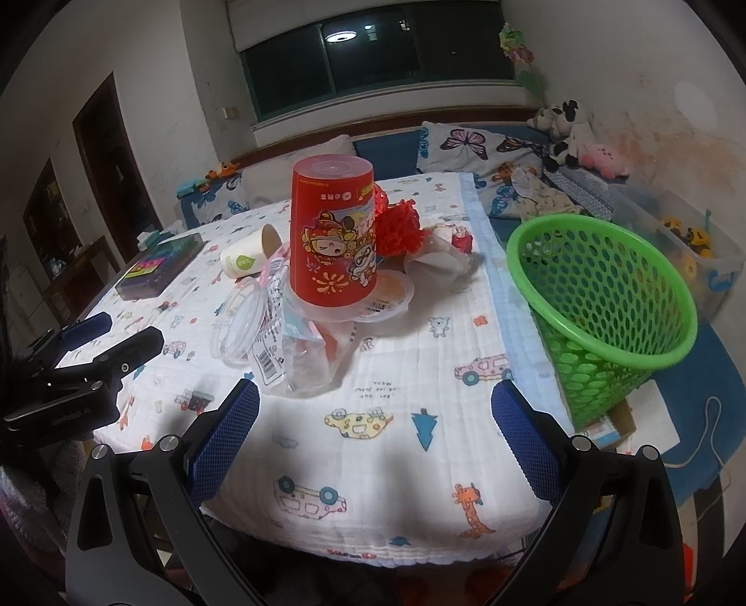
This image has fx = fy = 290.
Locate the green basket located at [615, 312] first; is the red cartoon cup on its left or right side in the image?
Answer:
left
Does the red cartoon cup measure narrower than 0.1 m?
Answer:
yep
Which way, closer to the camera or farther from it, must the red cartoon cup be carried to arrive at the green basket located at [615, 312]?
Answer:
farther
